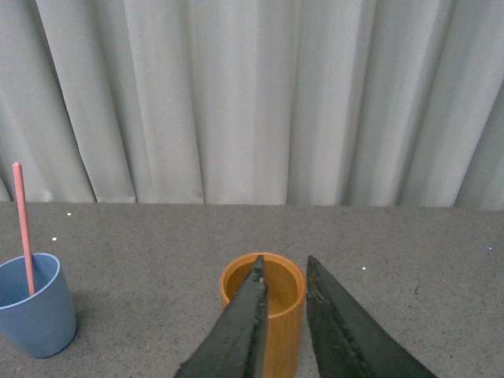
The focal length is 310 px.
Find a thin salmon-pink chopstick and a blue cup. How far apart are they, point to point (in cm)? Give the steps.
Thin salmon-pink chopstick: at (18, 169), depth ≈ 32.3 cm
Blue cup: at (37, 322), depth ≈ 32.6 cm
Difference across the image ≈ 16.1 cm
Depth difference = 32.6 − 32.3 = 0.3 cm
Straight-line distance = √(difference across the image² + depth difference²) = √(16.1² + 0.3²) = 16.1 cm
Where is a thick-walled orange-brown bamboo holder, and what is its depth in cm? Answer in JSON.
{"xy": [280, 339], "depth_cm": 28.5}
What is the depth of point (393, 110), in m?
0.562
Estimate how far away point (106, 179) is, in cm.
60.7
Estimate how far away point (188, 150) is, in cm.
57.4
